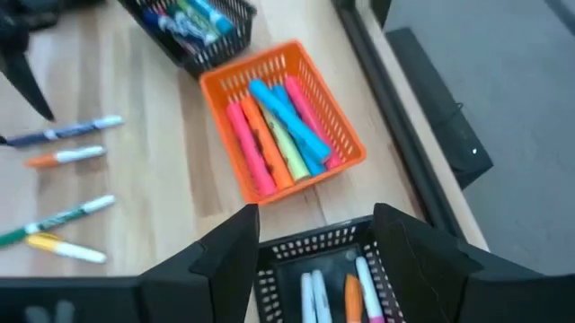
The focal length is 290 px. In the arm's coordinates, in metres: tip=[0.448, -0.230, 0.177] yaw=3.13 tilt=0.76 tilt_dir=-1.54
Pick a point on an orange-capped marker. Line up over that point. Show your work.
Orange-capped marker: pixel (354, 299)
Where the gripper would land: (307, 257)
Gap right in the image ≈ 0.040 m
Gap up in the image ≈ -0.037 m
Image right, in the arm's axes = (cos(yaw), sin(yaw)) = (cos(3.13), sin(3.13)) = (-1.000, 0.012)
Image up, in the arm's axes = (-sin(yaw), cos(yaw)) = (-0.012, -1.000)
Move = gap right × image right + gap up × image up = 0.040 × (-1.000, 0.012) + (-0.037) × (-0.012, -1.000) = (-0.040, 0.037) m
New position = tip + move = (0.448, -0.230) + (-0.040, 0.037) = (0.408, -0.193) m
Length of the move = √((-0.040)² + 0.037²) = 0.054 m
Lined up already (within 0.02 m)? 0.054 ≥ 0.02, so no
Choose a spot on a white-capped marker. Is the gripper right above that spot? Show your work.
White-capped marker: pixel (66, 156)
Where the gripper would land: (307, 257)
Gap right in the image ≈ -0.272 m
Gap up in the image ≈ 0.108 m
Image right, in the arm's axes = (cos(yaw), sin(yaw)) = (cos(3.13), sin(3.13)) = (-1.000, 0.012)
Image up, in the arm's axes = (-sin(yaw), cos(yaw)) = (-0.012, -1.000)
Move = gap right × image right + gap up × image up = -0.272 × (-1.000, 0.012) + 0.108 × (-0.012, -1.000) = (0.271, -0.111) m
New position = tip + move = (0.448, -0.230) + (0.271, -0.111) = (0.719, -0.341) m
Length of the move = √(0.271² + (-0.111)²) = 0.293 m
Lined up (within 0.02 m)? 0.293 ≥ 0.02, so no
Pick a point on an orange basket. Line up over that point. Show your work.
Orange basket: pixel (284, 61)
Where the gripper would land: (307, 257)
Gap right in the image ≈ -0.022 m
Gap up in the image ≈ 0.203 m
Image right, in the arm's axes = (cos(yaw), sin(yaw)) = (cos(3.13), sin(3.13)) = (-1.000, 0.012)
Image up, in the arm's axes = (-sin(yaw), cos(yaw)) = (-0.012, -1.000)
Move = gap right × image right + gap up × image up = -0.022 × (-1.000, 0.012) + 0.203 × (-0.012, -1.000) = (0.020, -0.203) m
New position = tip + move = (0.448, -0.230) + (0.020, -0.203) = (0.468, -0.433) m
Length of the move = √(0.020² + (-0.203)²) = 0.204 m
Lined up already (within 0.02 m)? 0.204 ≥ 0.02, so no
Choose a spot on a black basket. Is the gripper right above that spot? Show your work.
Black basket: pixel (199, 62)
Where the gripper would land: (307, 257)
Gap right in the image ≈ -0.122 m
Gap up in the image ≈ 0.213 m
Image right, in the arm's axes = (cos(yaw), sin(yaw)) = (cos(3.13), sin(3.13)) = (-1.000, 0.012)
Image up, in the arm's axes = (-sin(yaw), cos(yaw)) = (-0.012, -1.000)
Move = gap right × image right + gap up × image up = -0.122 × (-1.000, 0.012) + 0.213 × (-0.012, -1.000) = (0.119, -0.214) m
New position = tip + move = (0.448, -0.230) + (0.119, -0.214) = (0.567, -0.444) m
Length of the move = √(0.119² + (-0.214)²) = 0.245 m
Lined up (within 0.02 m)? 0.245 ≥ 0.02, so no
